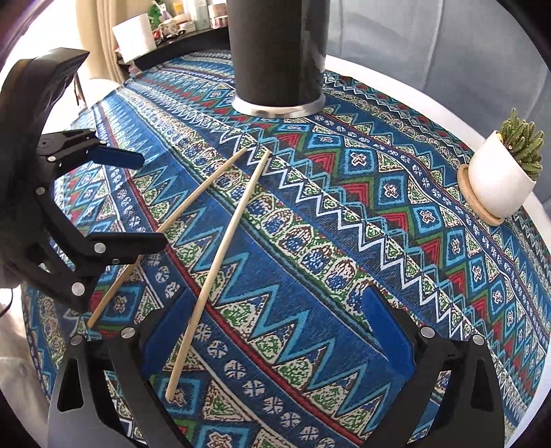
(1) At what distance from the camera does the surface at (x=114, y=281) appear, in cm? Digits only.
Solution: 12
(2) Can you tell if the surface at (x=373, y=234) is more than 9 cm away from the camera? (Y/N)
Solution: Y
(3) At what distance from the camera does the surface at (x=365, y=333) appear, in cm? Digits only.
Solution: 10
(4) Which one is less deep in the scene, the surface at (x=330, y=78) or the surface at (x=439, y=324)?
Solution: surface at (x=439, y=324)
(5) Distance from the surface at (x=114, y=281) to the surface at (x=377, y=138), in cm? Digits only.
Solution: 27
(6) How much farther off is the surface at (x=377, y=138) than the surface at (x=429, y=179), in cm? Digits only.
Solution: 3
